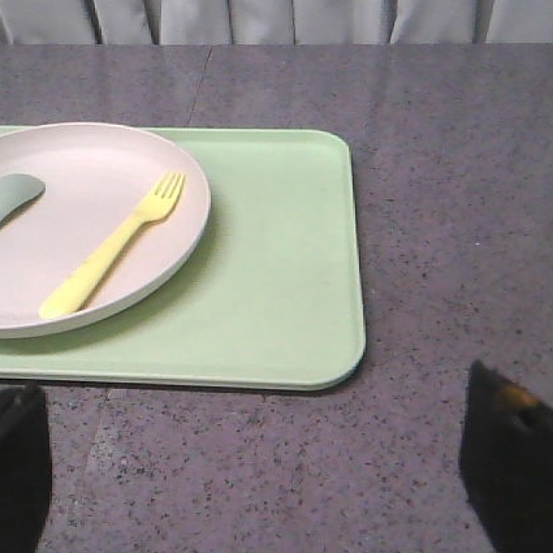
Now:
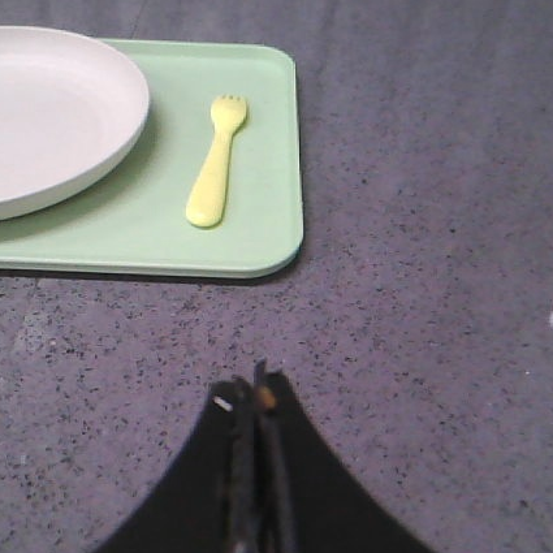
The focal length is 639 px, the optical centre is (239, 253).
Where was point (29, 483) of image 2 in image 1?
out of view
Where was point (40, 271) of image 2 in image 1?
[110, 383]
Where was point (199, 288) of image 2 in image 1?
[263, 399]
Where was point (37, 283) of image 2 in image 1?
[106, 393]
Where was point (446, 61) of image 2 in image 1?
[504, 138]
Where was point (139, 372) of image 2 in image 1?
[208, 496]
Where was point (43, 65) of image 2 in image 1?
[107, 159]
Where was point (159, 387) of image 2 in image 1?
[227, 513]
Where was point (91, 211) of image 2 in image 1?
[156, 315]
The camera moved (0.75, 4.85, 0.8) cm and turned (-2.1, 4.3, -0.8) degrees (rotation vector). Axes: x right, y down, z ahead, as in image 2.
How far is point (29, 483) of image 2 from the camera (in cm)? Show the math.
Match in image 1: out of view, so can't triangulate
Depth ≈ 26.5 cm
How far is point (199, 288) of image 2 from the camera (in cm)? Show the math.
Match in image 1: (263, 399)
Lens distortion: small
With the camera's turn undone = (263, 399) rotated by (2.1, -4.3, 0.8) degrees = (213, 375)
Shift in y = 375 - 288 = 87 px
Pixels from centre = 375 - 253 = 122 px
Depth = (focal length · move down - pixels from centre · move ahead) / shift = (639 · 4.85 - 122 · 0.8) / 87 = (3099.15 - 97.6) / 87 = 3001.55 / 87 = 34.5 cm
